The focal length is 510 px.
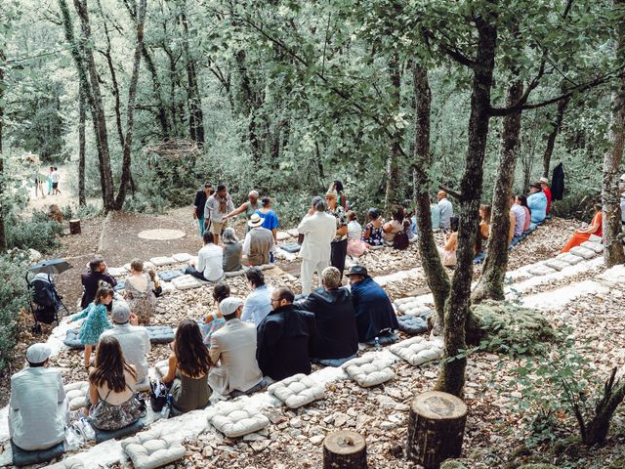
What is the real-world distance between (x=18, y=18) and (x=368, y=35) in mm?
3168

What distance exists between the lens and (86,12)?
49.8 ft

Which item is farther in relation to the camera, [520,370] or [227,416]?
[227,416]

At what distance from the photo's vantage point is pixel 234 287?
31.0 ft

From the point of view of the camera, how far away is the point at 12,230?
44.4 ft

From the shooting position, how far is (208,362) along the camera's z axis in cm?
522

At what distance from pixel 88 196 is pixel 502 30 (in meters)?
24.8

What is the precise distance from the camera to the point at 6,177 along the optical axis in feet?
25.5

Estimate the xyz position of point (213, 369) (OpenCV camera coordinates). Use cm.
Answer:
(-111, 152, 570)

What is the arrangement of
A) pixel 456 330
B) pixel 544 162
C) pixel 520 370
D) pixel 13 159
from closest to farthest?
pixel 520 370
pixel 456 330
pixel 13 159
pixel 544 162

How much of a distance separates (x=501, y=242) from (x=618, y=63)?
380 centimetres

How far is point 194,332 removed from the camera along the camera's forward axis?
5117mm

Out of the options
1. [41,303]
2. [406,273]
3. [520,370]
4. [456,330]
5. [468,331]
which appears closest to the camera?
[520,370]

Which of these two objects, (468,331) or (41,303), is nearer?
(468,331)

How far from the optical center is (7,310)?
8031 millimetres

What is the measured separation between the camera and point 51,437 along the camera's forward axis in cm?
462

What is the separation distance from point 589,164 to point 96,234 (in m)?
15.7

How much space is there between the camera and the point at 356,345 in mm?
6406

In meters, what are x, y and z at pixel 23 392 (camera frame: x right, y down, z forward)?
(-2.62, 1.43, 4.62)

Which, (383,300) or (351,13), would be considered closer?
(351,13)

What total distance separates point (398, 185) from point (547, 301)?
8.25m

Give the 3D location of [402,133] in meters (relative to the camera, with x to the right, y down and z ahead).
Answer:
(0.78, -0.87, 4.38)

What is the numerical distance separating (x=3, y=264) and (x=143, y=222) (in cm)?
631
